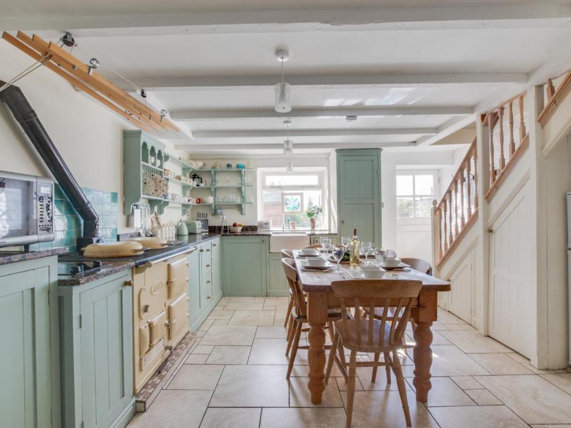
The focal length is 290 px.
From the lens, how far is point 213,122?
137 inches

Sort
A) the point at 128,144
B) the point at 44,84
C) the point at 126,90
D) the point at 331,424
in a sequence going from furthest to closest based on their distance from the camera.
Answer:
1. the point at 128,144
2. the point at 126,90
3. the point at 44,84
4. the point at 331,424

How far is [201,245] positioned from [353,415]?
2.33m

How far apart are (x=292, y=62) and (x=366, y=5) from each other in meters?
0.69

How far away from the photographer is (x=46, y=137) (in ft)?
6.15

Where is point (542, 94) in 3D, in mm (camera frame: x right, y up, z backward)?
(2159, 1000, -2382)

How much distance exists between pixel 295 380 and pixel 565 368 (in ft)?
7.26

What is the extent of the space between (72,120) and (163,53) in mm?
938

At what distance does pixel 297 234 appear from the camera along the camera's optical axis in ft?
14.8

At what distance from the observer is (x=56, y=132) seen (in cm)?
211

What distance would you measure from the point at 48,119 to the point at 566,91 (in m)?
3.78

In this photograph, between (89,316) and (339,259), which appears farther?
(339,259)

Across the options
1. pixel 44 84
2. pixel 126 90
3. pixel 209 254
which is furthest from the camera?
pixel 209 254

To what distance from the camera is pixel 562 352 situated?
2.31 m

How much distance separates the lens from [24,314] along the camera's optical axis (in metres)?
1.19

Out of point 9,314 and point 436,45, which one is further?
point 436,45

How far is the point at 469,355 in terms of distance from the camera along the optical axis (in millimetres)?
2548

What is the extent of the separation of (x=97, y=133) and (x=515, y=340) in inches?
166

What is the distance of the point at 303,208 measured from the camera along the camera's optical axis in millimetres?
5477

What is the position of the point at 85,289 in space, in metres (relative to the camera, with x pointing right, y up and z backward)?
(-0.98, -0.37, -1.41)

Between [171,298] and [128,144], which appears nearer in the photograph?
[171,298]

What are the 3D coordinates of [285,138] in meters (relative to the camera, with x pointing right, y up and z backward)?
(0.00, 1.09, -4.18)

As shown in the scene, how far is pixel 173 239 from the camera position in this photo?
3.71 metres
